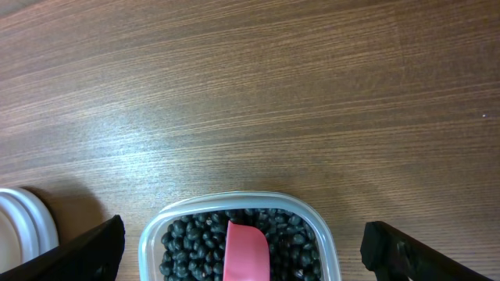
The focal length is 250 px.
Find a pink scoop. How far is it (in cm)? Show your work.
Location: (247, 247)
Opposite edges: (225, 251), (268, 251)
Size in pixels = 268 - 225 = 43 px
Physical size ≈ 3.3 cm
Distance = focal length · physical size / size in pixels = 250 · 3.3 / 43 = 19.2 cm
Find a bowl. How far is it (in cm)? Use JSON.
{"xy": [237, 199], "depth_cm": 19.5}
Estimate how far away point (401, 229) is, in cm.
22.9
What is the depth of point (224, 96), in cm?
27.8
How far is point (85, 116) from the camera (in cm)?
32.6
